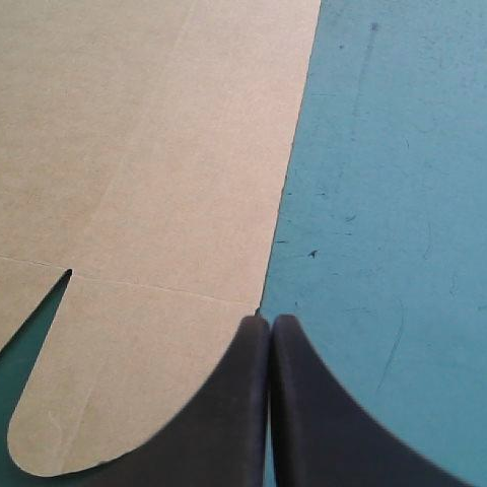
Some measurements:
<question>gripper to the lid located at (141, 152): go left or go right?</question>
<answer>left</answer>
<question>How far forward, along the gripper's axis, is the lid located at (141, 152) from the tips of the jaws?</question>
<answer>20.3 centimetres</answer>
